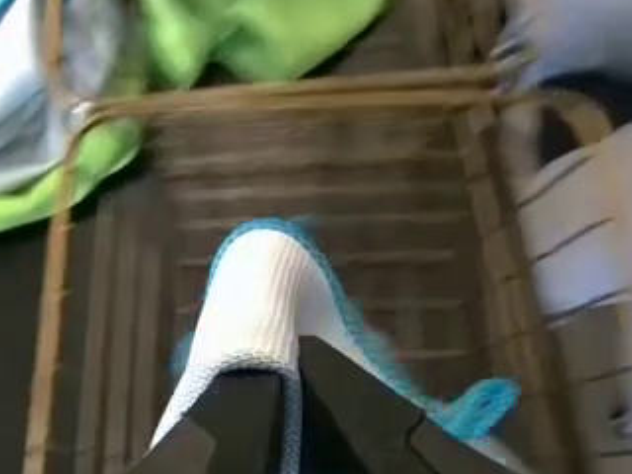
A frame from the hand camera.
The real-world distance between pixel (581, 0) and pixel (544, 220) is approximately 44.9 centimeters.
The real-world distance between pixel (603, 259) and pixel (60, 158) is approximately 31.5 centimeters.
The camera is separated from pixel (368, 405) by 7.9 centimeters.
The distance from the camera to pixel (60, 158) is 36.7 centimeters.
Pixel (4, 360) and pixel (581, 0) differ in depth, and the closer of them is pixel (4, 360).
